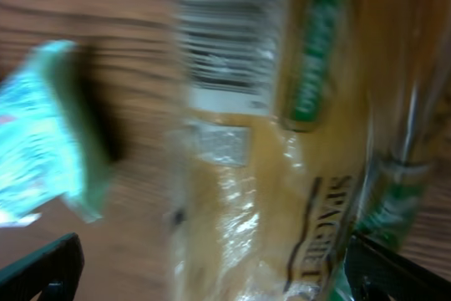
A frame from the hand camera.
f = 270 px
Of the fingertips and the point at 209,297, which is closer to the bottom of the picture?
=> the point at 209,297
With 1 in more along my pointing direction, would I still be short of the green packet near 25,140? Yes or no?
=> yes
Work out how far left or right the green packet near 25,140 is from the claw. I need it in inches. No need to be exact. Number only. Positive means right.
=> -4
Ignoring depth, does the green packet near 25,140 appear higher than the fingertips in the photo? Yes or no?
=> yes
